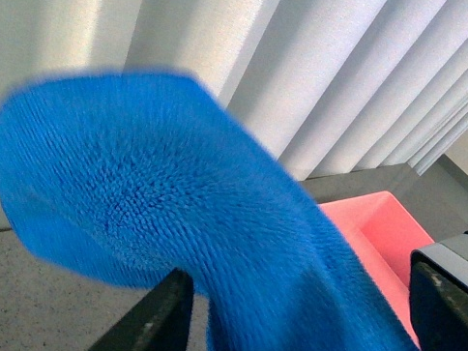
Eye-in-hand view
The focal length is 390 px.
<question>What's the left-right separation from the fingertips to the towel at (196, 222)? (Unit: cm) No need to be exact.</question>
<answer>left: 3 centimeters</answer>
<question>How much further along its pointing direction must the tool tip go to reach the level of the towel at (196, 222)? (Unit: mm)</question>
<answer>9 millimeters</answer>
